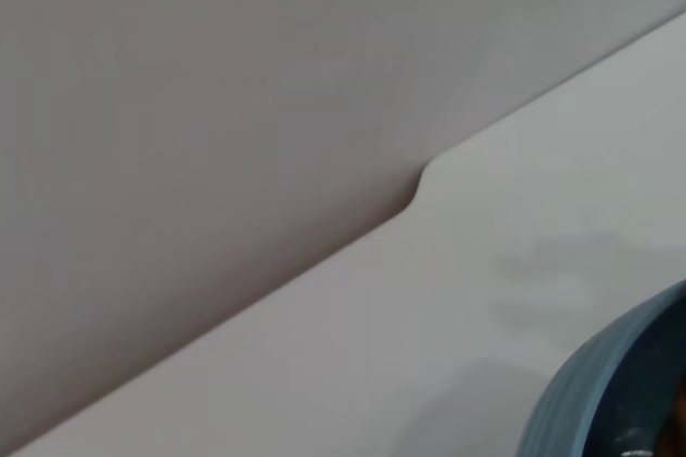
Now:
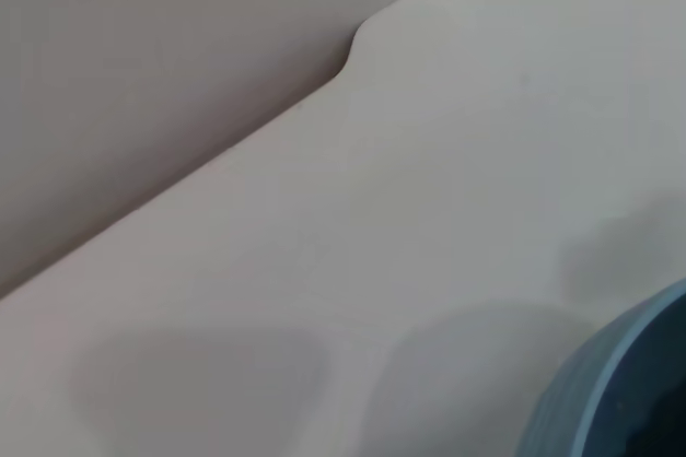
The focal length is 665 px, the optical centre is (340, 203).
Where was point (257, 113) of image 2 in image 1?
[327, 242]
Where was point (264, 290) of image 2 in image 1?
[328, 416]
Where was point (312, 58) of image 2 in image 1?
[381, 193]
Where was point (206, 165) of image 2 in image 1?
[277, 289]
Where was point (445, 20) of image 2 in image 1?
[509, 162]
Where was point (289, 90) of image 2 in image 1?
[358, 222]
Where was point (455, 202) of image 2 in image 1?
[524, 337]
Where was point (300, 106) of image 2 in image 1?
[369, 237]
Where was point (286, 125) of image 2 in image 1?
[354, 254]
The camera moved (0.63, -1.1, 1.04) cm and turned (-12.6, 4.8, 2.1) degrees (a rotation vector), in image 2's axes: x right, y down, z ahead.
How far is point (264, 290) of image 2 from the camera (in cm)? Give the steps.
Match in image 1: (328, 416)
Lens distortion: small
Without the rotation = (328, 416) rotated by (12.6, -4.8, -2.1) degrees = (279, 265)
Parallax in y = 265 - 290 = -25 px
Pixels from centre = 265 - 203 = 62 px
Depth = (focal length * move down - pixels from centre * move ahead) / parallax = (665 * (-1.1) - 62 * 1.04) / (-25) = (-731.5 - 64.48) / (-25) = -795.98 / (-25) = 31.8 cm
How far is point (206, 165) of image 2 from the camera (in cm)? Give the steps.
Match in image 1: (277, 289)
Lens distortion: small
Without the rotation = (277, 289) rotated by (12.6, -4.8, -2.1) degrees = (221, 146)
Parallax in y = 146 - 165 = -19 px
Pixels from centre = 146 - 203 = -57 px
Depth = (focal length * move down - pixels from centre * move ahead) / parallax = (665 * (-1.1) - (-57) * 1.04) / (-19) = (-731.5 - (-59.28)) / (-19) = -672.22 / (-19) = 35.4 cm
